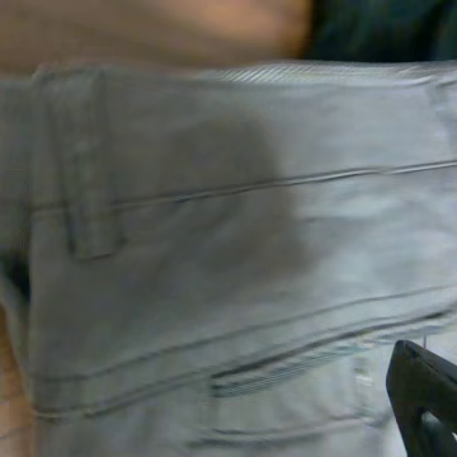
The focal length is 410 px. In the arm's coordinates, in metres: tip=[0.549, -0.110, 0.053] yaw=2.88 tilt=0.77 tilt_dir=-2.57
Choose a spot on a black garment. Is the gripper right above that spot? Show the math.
Black garment: pixel (367, 31)
Where the gripper would land: (115, 350)
Offset right in the picture ≈ 0.129 m
Offset up in the picture ≈ 0.148 m
Picture right, in the arm's axes = (cos(yaw), sin(yaw)) = (cos(2.88), sin(2.88)) = (-0.966, 0.259)
Picture up, in the arm's axes = (-sin(yaw), cos(yaw)) = (-0.259, -0.966)
Move = offset right × picture right + offset up × picture up = 0.129 × (-0.966, 0.259) + 0.148 × (-0.259, -0.966) = (-0.163, -0.110) m
Goal = tip + move = (0.549, -0.110) + (-0.163, -0.110) = (0.386, -0.220) m
Length of the move = √((-0.163)² + (-0.110)²) = 0.197 m
Lined up (within 0.02 m)? 0.197 ≥ 0.02, so no
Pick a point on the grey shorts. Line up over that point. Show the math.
Grey shorts: pixel (255, 221)
Where the gripper would land: (115, 350)
Offset right in the picture ≈ 0.048 m
Offset up in the picture ≈ 0.044 m
Picture right, in the arm's axes = (cos(yaw), sin(yaw)) = (cos(2.88), sin(2.88)) = (-0.966, 0.259)
Picture up, in the arm's axes = (-sin(yaw), cos(yaw)) = (-0.259, -0.966)
Move = offset right × picture right + offset up × picture up = 0.048 × (-0.966, 0.259) + 0.044 × (-0.259, -0.966) = (-0.058, -0.030) m
Goal = tip + move = (0.549, -0.110) + (-0.058, -0.030) = (0.491, -0.140) m
Length of the move = √((-0.058)² + (-0.030)²) = 0.065 m
Lined up before moving (within 0.02 m)? 0.065 ≥ 0.02, so no
